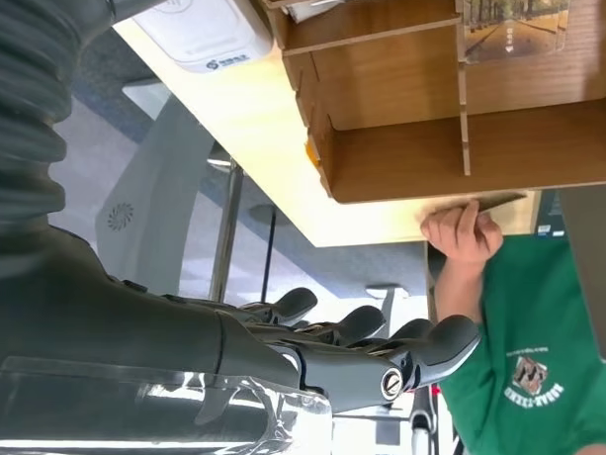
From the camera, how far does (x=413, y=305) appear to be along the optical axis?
3988 millimetres

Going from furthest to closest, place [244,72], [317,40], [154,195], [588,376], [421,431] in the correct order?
[421,431]
[154,195]
[588,376]
[244,72]
[317,40]

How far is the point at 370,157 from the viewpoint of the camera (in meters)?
0.316

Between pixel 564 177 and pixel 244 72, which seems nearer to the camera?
pixel 564 177

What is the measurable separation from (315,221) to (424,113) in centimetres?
39.2

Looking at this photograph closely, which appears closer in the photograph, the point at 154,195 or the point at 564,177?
the point at 564,177

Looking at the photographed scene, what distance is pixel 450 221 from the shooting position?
59.5 cm

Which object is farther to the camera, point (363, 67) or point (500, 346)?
point (500, 346)

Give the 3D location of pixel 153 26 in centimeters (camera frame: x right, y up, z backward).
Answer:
(-10.8, 14.7, -32.3)

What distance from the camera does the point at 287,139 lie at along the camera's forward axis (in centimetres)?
49.0

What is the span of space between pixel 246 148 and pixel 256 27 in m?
0.205

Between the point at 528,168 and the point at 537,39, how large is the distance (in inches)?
3.19

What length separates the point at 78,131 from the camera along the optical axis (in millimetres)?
1922

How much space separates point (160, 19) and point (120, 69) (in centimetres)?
141.2

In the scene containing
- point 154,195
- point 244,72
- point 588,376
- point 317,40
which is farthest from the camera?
point 154,195

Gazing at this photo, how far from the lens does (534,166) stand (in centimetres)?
26.9

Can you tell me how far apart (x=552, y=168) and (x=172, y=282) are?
1.294 meters

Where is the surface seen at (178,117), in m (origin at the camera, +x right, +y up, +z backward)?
(-0.411, 0.369, -1.474)

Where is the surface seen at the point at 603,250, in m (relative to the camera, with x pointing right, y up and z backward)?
(0.269, -0.021, -0.353)

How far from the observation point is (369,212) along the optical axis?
642mm

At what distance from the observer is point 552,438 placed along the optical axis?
0.718 m

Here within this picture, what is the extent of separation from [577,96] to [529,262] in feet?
2.123

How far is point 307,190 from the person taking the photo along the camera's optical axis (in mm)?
592
